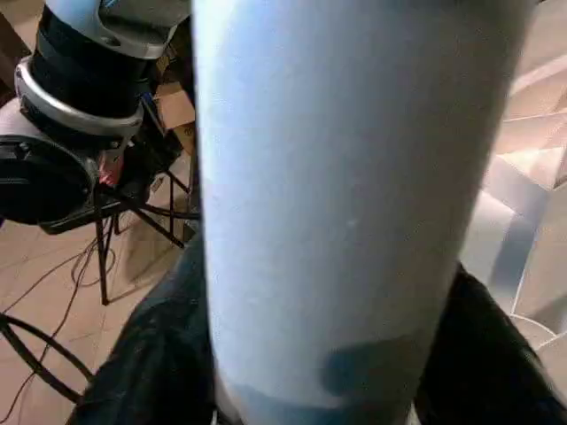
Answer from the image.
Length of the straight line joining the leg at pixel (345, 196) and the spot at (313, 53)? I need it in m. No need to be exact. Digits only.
0.02

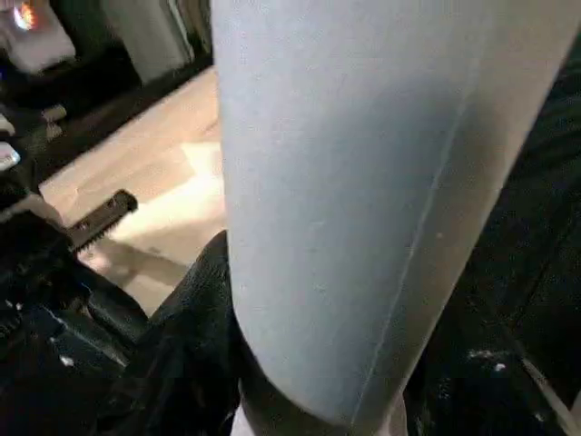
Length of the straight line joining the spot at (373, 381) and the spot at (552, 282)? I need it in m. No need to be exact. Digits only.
0.16

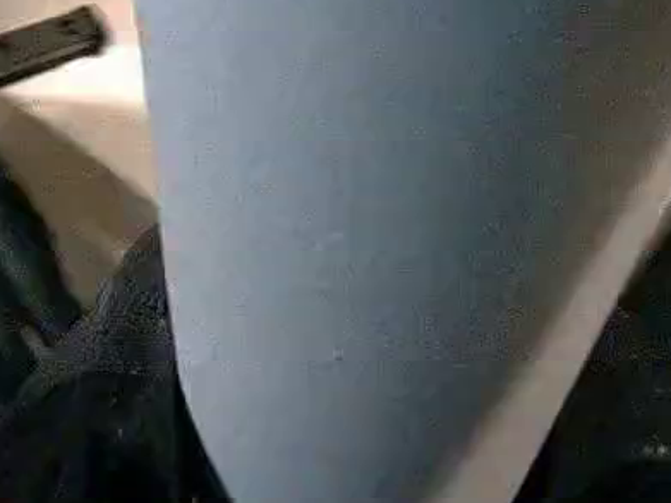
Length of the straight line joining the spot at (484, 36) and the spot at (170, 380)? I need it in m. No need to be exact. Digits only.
0.05

